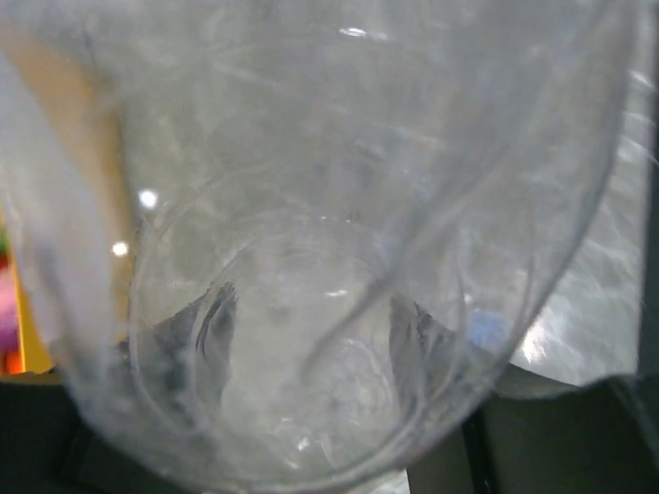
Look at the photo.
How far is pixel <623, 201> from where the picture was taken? 262 mm
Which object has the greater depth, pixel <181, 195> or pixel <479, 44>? Pixel <181, 195>
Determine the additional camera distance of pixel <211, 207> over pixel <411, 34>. 45 mm
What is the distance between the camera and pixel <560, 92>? 266 mm
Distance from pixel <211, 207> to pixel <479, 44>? 234 mm
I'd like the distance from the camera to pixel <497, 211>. 281 mm
